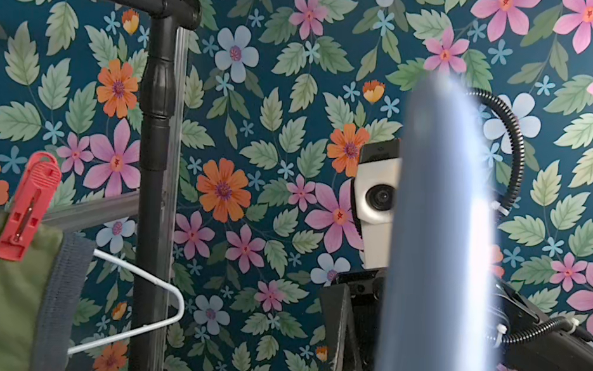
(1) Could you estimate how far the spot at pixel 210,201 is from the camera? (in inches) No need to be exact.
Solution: 37 in
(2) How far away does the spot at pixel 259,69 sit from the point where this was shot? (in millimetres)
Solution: 843 mm
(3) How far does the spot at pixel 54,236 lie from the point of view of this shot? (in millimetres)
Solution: 274 mm
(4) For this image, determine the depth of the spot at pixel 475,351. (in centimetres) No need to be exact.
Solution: 6 cm
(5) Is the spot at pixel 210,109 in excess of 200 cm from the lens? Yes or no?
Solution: No
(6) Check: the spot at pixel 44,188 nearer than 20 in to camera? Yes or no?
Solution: Yes
